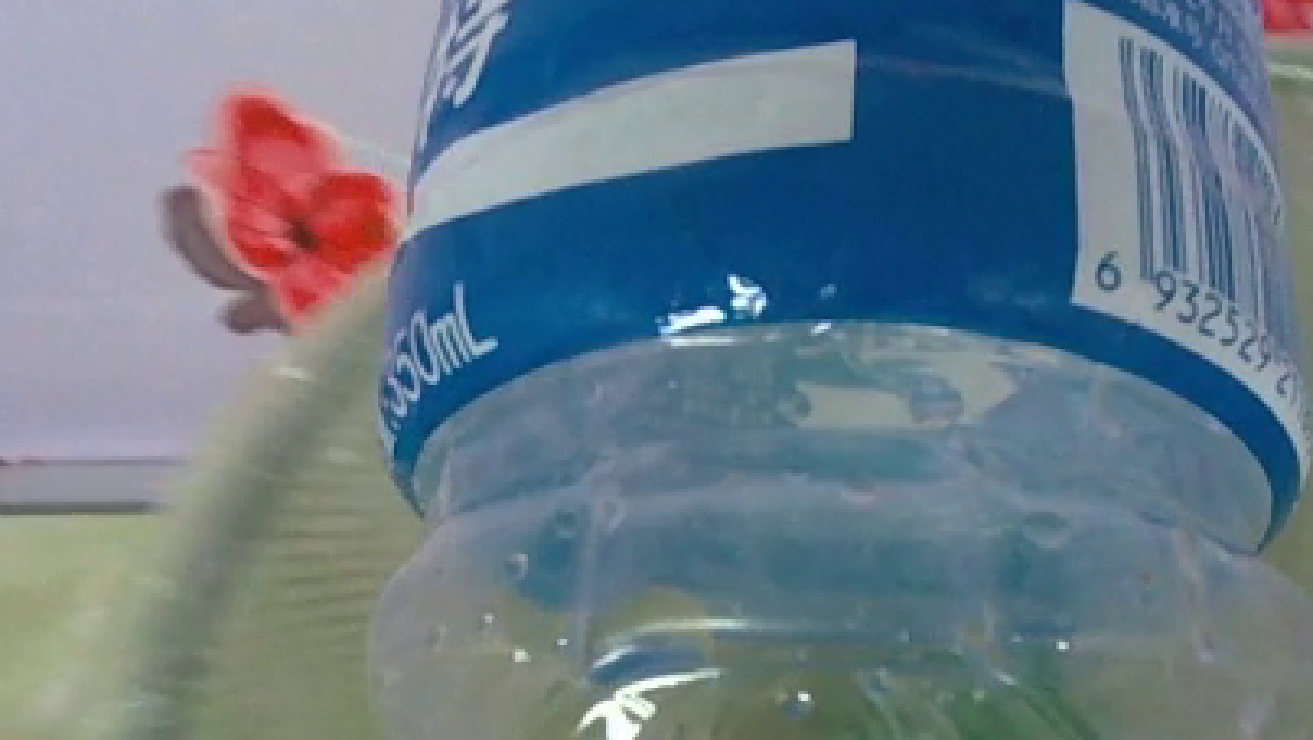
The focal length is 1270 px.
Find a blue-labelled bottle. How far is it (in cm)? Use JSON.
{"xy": [861, 702], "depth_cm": 6.9}
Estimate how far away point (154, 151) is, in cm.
42.5
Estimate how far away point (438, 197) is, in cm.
8.5
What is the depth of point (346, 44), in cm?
39.3
